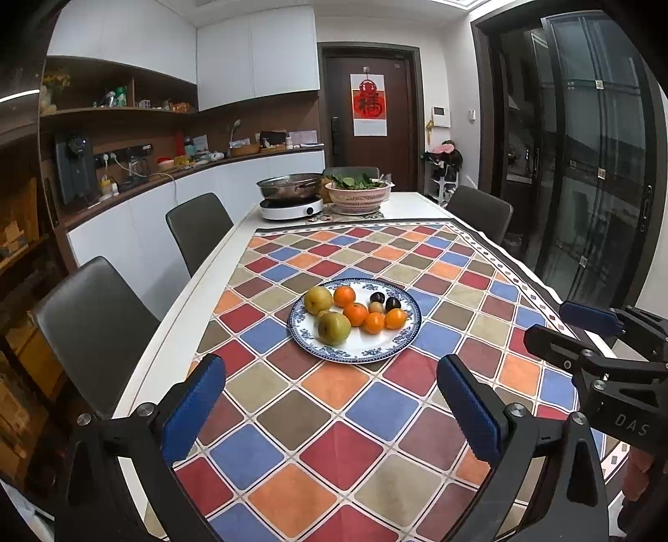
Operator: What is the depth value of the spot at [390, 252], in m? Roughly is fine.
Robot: The spot at [390, 252] sits about 0.65 metres away.
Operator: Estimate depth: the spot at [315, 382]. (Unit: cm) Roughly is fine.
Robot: It's roughly 32 centimetres from the lens.
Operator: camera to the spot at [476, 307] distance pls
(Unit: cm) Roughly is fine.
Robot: Estimated at 43 centimetres.
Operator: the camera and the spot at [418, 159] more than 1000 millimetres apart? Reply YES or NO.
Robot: YES
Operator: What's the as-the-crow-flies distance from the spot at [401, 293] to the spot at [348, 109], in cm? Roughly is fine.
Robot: They're about 232 centimetres apart.
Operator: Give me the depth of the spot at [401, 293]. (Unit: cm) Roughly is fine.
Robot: Somewhere near 46 centimetres.
